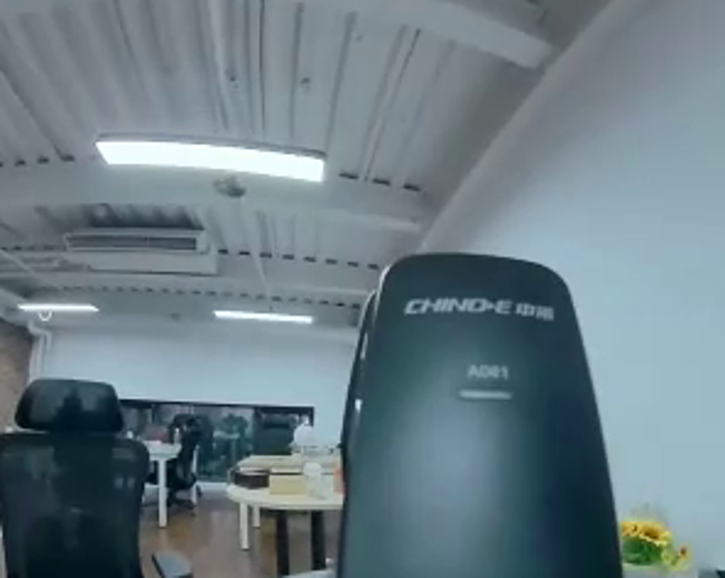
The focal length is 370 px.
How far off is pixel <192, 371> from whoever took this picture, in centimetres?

Approximately 464.6 cm.

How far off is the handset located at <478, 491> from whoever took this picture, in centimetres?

Approximately 6.4 cm.

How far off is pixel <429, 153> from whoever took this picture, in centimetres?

Approximately 273.2 cm.

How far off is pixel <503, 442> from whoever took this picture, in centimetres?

Approximately 7.1 cm.

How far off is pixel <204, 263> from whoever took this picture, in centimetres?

Approximately 391.3 cm.

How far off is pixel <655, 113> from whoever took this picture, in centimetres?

Approximately 95.6 cm.

